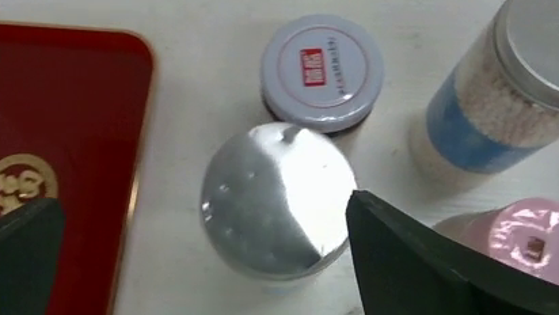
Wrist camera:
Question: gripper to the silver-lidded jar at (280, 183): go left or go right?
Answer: right

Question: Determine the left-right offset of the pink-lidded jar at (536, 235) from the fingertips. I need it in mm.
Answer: 137 right

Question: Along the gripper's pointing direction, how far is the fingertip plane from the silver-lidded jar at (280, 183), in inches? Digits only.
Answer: 1.2

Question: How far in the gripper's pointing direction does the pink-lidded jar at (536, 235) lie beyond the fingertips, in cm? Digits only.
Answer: 2.8

